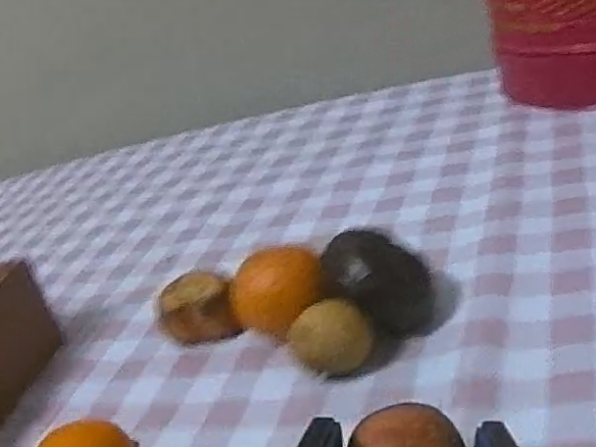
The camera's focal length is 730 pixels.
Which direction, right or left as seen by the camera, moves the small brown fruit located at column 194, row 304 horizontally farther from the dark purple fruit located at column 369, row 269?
left
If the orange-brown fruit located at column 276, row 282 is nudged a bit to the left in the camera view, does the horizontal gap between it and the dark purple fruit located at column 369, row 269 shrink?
no
